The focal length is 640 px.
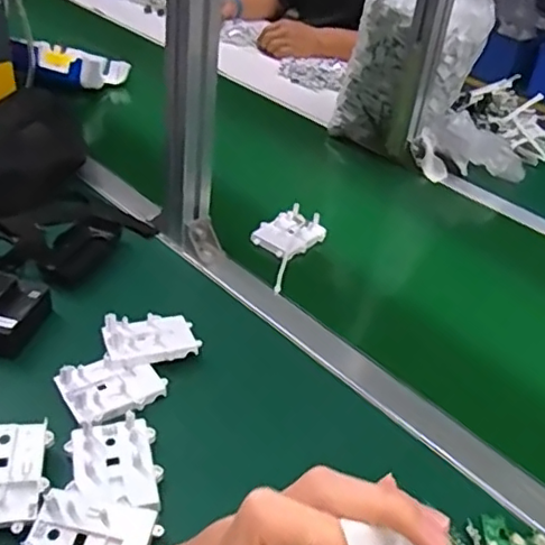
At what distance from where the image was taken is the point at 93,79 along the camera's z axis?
41.99 inches

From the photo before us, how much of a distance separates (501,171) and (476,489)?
0.573 m

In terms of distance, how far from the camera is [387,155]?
3.423 ft

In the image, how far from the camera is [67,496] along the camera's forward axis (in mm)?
469

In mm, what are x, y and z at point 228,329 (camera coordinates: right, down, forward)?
(-43, 56, 637)

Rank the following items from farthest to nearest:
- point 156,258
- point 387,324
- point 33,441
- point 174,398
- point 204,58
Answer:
point 387,324
point 156,258
point 204,58
point 174,398
point 33,441

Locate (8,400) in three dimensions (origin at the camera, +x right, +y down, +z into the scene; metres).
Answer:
(-0.231, 0.112, 0.574)

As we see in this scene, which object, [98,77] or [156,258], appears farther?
[98,77]

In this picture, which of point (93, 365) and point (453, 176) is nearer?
point (93, 365)

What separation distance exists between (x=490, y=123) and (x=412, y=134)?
162 millimetres

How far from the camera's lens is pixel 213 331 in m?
0.641

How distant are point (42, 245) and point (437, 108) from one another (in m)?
0.651

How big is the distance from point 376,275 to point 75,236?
0.572 m

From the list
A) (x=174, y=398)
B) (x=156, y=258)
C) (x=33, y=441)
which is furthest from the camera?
(x=156, y=258)

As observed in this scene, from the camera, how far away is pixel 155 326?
62.7 centimetres

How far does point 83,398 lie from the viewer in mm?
554

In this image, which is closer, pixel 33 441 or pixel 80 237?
pixel 33 441

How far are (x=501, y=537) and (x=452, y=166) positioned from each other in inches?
24.90

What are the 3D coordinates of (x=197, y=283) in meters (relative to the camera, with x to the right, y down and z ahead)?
(-0.082, 0.011, 0.709)

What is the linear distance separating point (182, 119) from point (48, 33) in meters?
0.614

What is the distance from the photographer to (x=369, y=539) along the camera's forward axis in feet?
0.812

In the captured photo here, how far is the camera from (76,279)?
0.717 meters

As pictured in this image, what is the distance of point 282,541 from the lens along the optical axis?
0.213m
